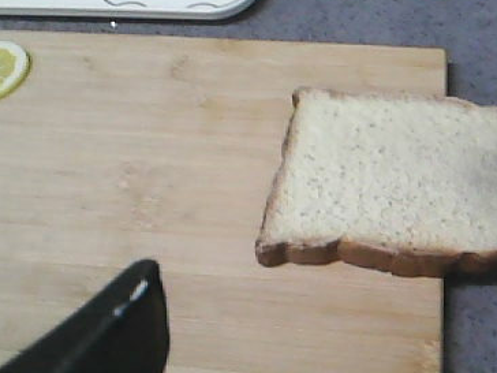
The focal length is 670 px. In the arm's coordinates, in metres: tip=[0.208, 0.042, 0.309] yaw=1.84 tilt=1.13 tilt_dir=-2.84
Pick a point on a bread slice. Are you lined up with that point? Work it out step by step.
Bread slice: at (398, 183)
Going straight down, the gripper lands: below the image
Error right in the image ~ 0.010 m
Error up in the image ~ 0.156 m
Image right, in the arm's axes = (cos(yaw), sin(yaw)) = (cos(1.84), sin(1.84)) = (-0.266, 0.964)
Image up, in the arm's axes = (-sin(yaw), cos(yaw)) = (-0.964, -0.266)
Move = error right * image right + error up * image up = 0.010 * (-0.266, 0.964) + 0.156 * (-0.964, -0.266) = (-0.153, -0.032) m
New position = tip + move = (0.208, 0.042) + (-0.153, -0.032) = (0.055, 0.010) m
Length of the move = sqrt((-0.153)**2 + (-0.032)**2) = 0.156 m
Lined up (within 0.02 m)? 0.156 >= 0.02, so no
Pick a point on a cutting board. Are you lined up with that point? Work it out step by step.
Cutting board: at (134, 146)
Going straight down, the gripper lands: below the image
Error right in the image ~ -0.141 m
Error up in the image ~ 0.204 m
Image right, in the arm's axes = (cos(yaw), sin(yaw)) = (cos(1.84), sin(1.84)) = (-0.266, 0.964)
Image up, in the arm's axes = (-sin(yaw), cos(yaw)) = (-0.964, -0.266)
Move = error right * image right + error up * image up = -0.141 * (-0.266, 0.964) + 0.204 * (-0.964, -0.266) = (-0.159, -0.190) m
New position = tip + move = (0.208, 0.042) + (-0.159, -0.190) = (0.049, -0.148) m
Length of the move = sqrt((-0.159)**2 + (-0.190)**2) = 0.248 m
Lined up (within 0.02 m)? 0.248 >= 0.02, so no
